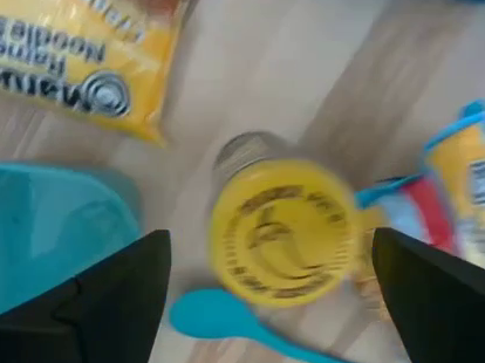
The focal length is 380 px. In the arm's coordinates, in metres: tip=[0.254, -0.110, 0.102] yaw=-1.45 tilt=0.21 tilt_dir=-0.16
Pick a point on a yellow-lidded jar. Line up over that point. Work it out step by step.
Yellow-lidded jar: pixel (284, 234)
Going straight down, the gripper lands at: (276, 242)
Gap right in the picture: about 0.002 m
Gap up in the picture: about 0.003 m
Picture right, in the arm's axes = (cos(yaw), sin(yaw)) = (cos(-1.45), sin(-1.45)) = (0.121, -0.993)
Picture up, in the arm's axes = (-sin(yaw), cos(yaw)) = (0.993, 0.121)
Move = gap right * picture right + gap up * picture up = 0.002 * (0.121, -0.993) + 0.003 * (0.993, 0.121) = (0.003, -0.002) m
New position = tip + move = (0.254, -0.110) + (0.003, -0.002) = (0.257, -0.112) m
Distance to move = sqrt(0.003^2 + (-0.002)^2) = 0.004 m
Lined up before the move (within 0.02 m)? 0.004 < 0.02, so yes
